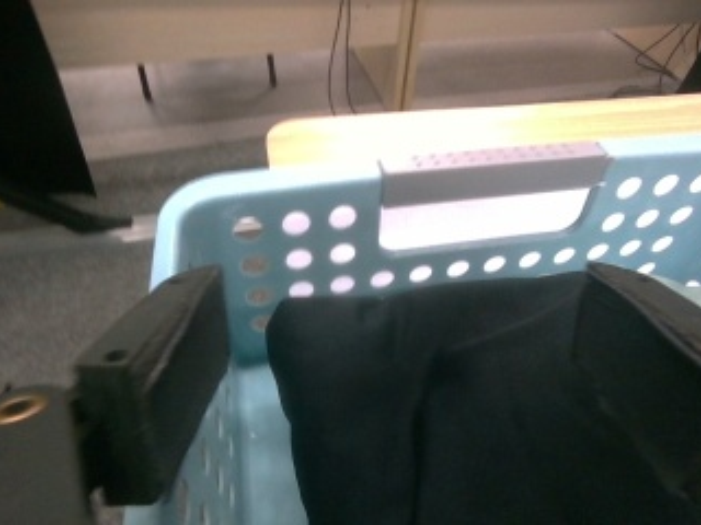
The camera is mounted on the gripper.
Prompt: Depth to point 318,99, please. Give it in m. Roughly is fine. Just the number.
Response: 1.53

Prompt: Quick check: how far is point 318,99 from the basket wall at 329,239? Give it in m. Roughly is fine. Just the number.
Response: 1.47

Prompt: Which is closer to where the photo was taken from, the basket wall at 329,239 or point 99,453?
Response: point 99,453

Prompt: i need the depth for point 189,154
Give it in m. Roughly is fine. Just the number.
Response: 1.32

Prompt: Tell me if point 294,60 is farther away than point 40,353. (yes/no)
Response: Yes

